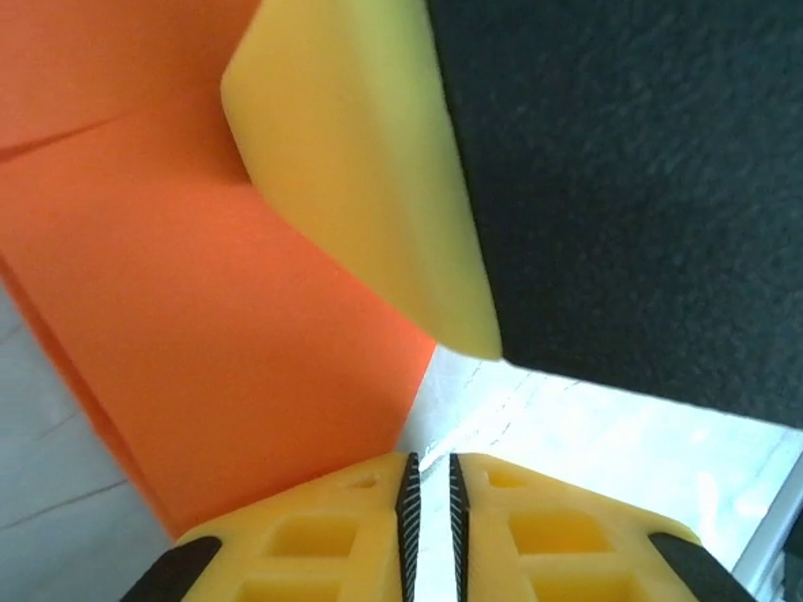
How far do the fingertips need to slide left or right to match up with the orange paper seen at x=234, y=364?
Answer:
Left by 0.026 m
Does the hand have to go higher or lower in its camera image to point at the orange paper seen at x=234, y=364?
Answer:
Up
Estimate the camera's range to the orange paper seen at x=234, y=364.
Answer:
0.070 m
